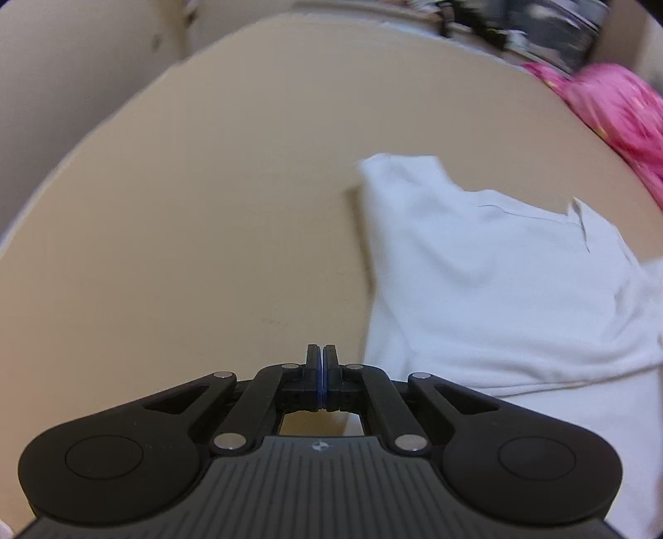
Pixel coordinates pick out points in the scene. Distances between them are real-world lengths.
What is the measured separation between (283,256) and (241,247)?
0.117 feet

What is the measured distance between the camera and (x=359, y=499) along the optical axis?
4.7 centimetres

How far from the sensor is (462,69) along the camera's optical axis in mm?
680

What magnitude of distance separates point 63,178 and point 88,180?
6.4cm

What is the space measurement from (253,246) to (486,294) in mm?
191

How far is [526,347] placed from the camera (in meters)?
0.200

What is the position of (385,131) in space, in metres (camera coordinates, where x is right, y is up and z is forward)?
(0.083, 0.197, 0.378)

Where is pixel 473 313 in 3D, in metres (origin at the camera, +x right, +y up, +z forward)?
(0.111, -0.024, 0.212)

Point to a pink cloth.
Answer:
(613,108)

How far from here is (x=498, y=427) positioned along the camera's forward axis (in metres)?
0.062

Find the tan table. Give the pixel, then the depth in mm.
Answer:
(207, 207), 273 mm

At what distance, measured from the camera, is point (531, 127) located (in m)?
0.499

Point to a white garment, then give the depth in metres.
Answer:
(497, 281), 0.234 metres

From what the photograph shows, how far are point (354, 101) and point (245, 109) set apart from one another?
0.542ft

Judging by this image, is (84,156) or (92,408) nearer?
(92,408)

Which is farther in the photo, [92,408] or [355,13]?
[355,13]

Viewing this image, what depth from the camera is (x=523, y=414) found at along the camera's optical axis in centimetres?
6.4

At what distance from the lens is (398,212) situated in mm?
252

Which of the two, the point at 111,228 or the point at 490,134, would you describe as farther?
the point at 490,134

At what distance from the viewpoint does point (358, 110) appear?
41.0 centimetres
